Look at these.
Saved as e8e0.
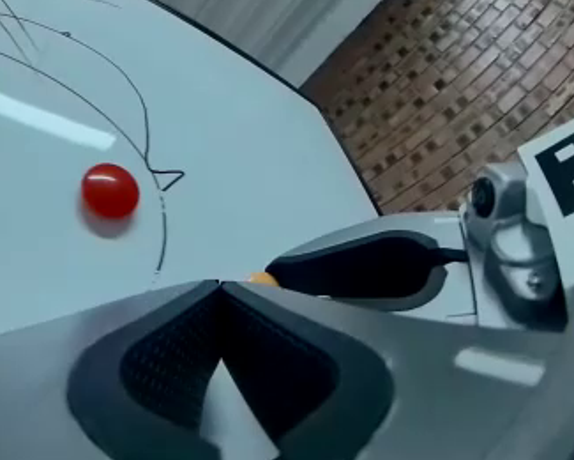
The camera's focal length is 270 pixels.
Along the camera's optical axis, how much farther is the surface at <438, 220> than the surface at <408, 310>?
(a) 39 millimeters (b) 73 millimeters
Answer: (a) 39 millimeters
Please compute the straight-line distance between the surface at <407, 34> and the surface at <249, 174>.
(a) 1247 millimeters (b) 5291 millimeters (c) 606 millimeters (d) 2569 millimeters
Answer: (a) 1247 millimeters
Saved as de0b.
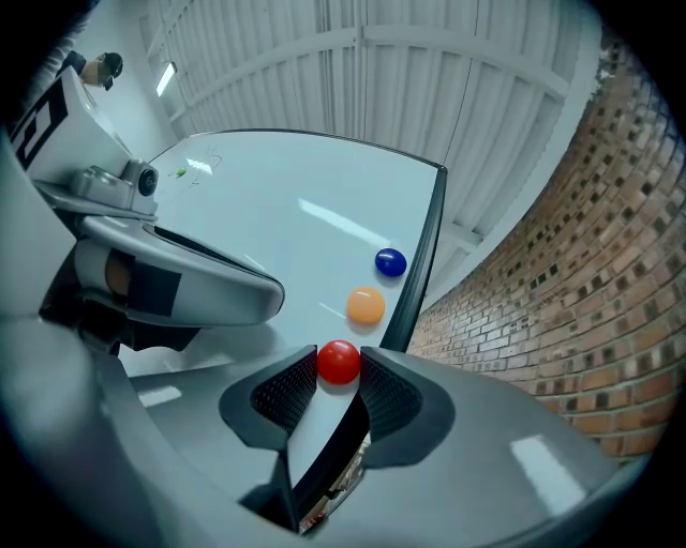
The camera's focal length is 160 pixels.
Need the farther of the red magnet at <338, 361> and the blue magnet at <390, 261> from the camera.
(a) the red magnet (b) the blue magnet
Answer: (b) the blue magnet
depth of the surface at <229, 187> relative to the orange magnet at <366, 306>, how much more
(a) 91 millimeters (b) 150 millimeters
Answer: (a) 91 millimeters
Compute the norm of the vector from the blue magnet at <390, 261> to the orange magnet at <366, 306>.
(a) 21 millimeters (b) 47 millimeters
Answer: (b) 47 millimeters
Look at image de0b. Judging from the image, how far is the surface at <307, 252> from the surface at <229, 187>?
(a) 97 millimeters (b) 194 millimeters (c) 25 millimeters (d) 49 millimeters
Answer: (b) 194 millimeters
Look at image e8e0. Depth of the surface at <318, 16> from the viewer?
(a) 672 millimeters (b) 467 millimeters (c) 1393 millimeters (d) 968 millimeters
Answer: (c) 1393 millimeters
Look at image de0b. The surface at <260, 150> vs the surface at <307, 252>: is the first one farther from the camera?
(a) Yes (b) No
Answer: (a) Yes
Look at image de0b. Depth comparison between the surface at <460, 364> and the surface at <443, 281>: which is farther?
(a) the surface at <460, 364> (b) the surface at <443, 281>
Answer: (b) the surface at <443, 281>
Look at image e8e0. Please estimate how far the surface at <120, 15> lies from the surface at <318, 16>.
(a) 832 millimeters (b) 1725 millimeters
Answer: (b) 1725 millimeters
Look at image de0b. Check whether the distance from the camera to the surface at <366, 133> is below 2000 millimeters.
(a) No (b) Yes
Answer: (b) Yes
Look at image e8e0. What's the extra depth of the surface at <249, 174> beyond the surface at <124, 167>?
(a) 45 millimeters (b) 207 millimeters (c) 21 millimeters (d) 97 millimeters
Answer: (d) 97 millimeters
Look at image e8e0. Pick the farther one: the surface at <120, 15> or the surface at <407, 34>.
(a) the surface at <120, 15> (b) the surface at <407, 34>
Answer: (b) the surface at <407, 34>
